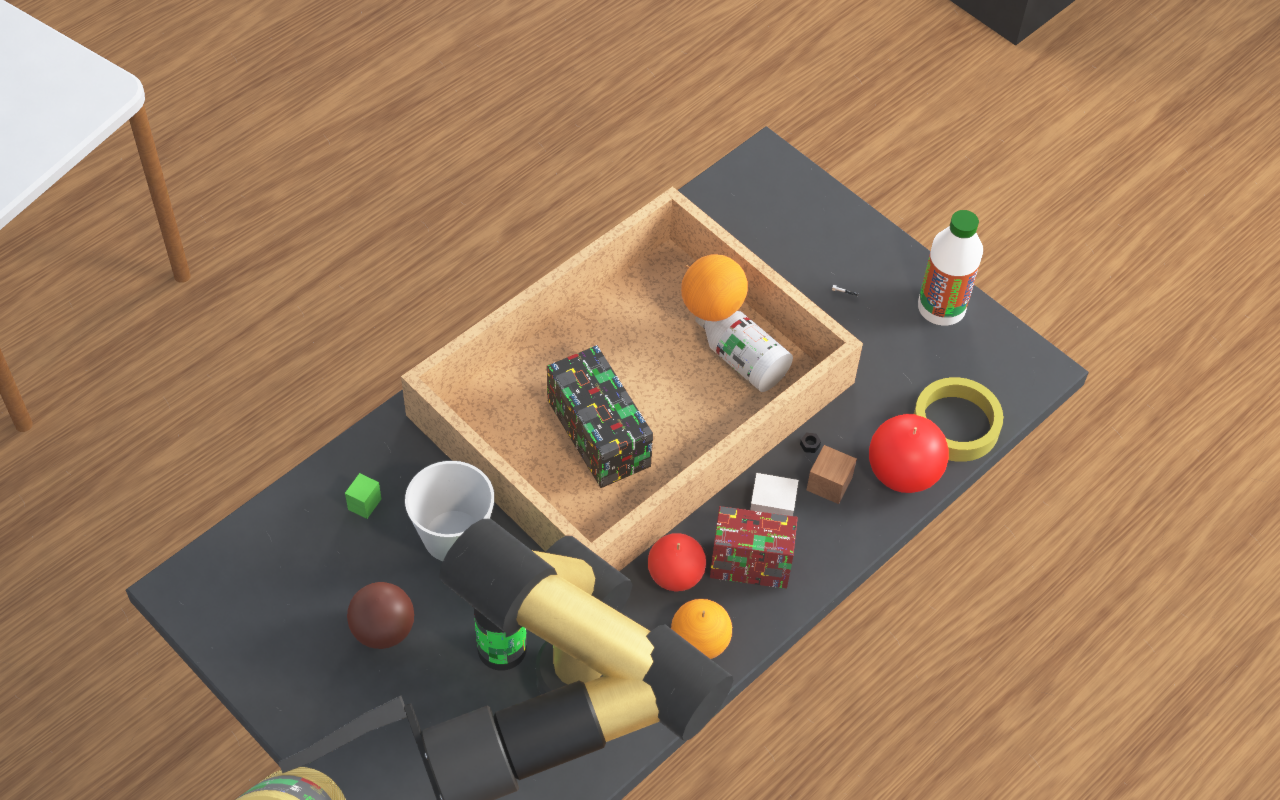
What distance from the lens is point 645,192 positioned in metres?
3.362

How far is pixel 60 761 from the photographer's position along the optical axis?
2.715 m

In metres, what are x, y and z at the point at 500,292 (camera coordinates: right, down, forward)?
(-0.242, -0.186, 3.224)

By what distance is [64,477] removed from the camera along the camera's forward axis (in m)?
2.987

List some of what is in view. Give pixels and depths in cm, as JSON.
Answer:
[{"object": "bottle", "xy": [748, 350], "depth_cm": 203.9}, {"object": "box", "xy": [599, 416], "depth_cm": 196.2}]

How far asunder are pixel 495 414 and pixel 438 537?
21.4 centimetres

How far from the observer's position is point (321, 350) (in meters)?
3.143

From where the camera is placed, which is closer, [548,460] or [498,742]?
[498,742]

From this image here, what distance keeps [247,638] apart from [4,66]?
136.9 centimetres

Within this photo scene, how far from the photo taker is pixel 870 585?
2920 millimetres

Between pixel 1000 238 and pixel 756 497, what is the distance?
1504mm

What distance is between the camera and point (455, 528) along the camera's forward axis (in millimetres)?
1957

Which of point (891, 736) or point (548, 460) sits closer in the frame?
point (548, 460)

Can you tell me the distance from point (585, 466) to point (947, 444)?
1.272 feet

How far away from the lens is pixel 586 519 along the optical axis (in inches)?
77.53

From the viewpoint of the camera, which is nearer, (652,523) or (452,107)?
(652,523)

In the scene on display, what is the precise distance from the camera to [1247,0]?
3690 mm

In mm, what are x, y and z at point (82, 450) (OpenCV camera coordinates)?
(-905, 82, 3017)
